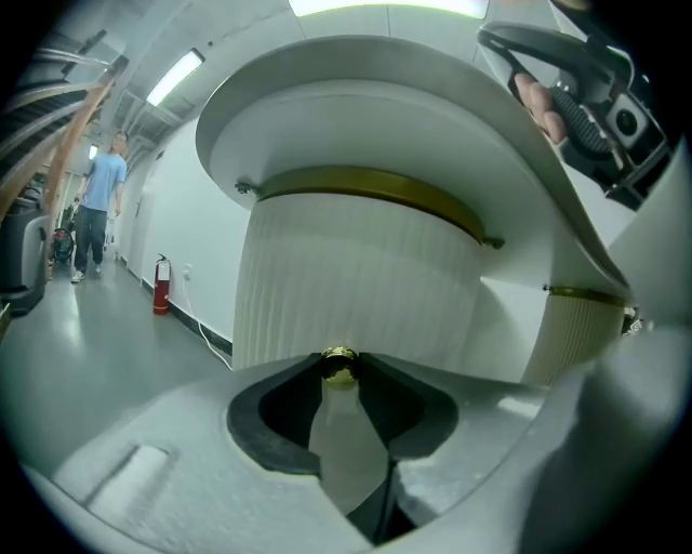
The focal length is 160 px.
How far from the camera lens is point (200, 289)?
91.3 cm

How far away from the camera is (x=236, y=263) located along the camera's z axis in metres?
0.84

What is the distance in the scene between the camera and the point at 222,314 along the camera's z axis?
34.07 inches

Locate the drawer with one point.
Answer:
[356, 282]

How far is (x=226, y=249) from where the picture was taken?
0.86m

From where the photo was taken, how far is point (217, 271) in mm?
873

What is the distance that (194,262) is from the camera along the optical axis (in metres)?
0.93

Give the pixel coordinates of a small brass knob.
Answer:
(340, 366)
